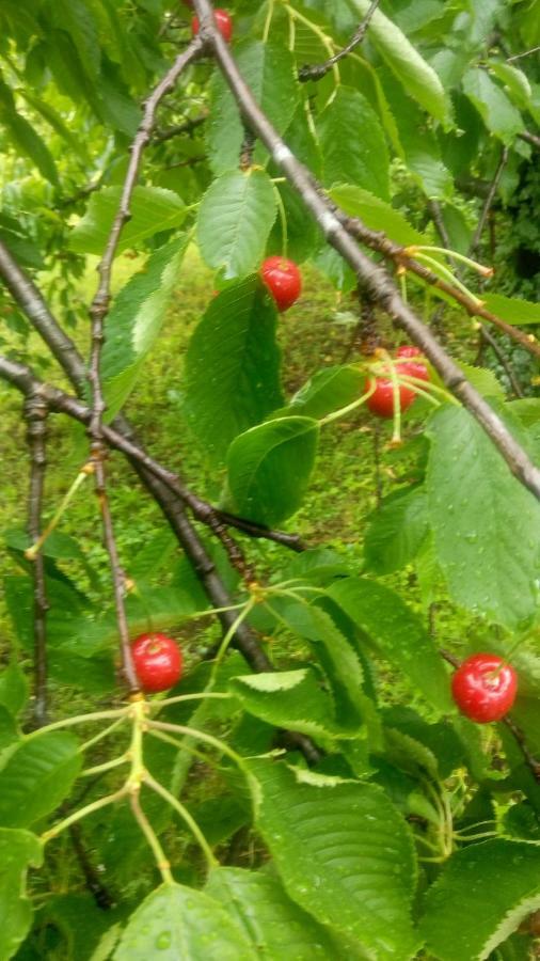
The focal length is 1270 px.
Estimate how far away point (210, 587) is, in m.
0.502
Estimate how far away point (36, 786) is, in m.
0.395
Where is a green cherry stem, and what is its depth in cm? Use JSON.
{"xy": [184, 817], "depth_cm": 38.3}
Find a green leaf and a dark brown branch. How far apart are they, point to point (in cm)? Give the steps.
Green leaf: at (233, 366), depth ~ 50.9 cm
Dark brown branch: at (94, 362), depth ~ 43.8 cm
Offset in the image plane ~ 4.6 cm
Depth offset = 50.9 - 43.8 = 7.1 cm
Distance = sqrt(offset in the image plane**2 + depth offset**2) = sqrt(4.6**2 + 7.1**2) = 8.5 cm
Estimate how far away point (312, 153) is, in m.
0.539
